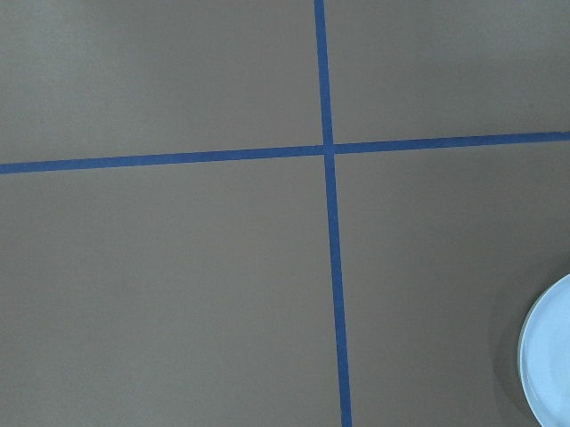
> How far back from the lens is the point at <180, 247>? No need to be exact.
41 cm
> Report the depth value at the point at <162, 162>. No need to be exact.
41 cm
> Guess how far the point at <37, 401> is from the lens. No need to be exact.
40 cm
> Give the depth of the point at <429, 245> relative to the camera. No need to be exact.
40 cm
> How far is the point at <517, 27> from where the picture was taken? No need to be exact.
41 cm
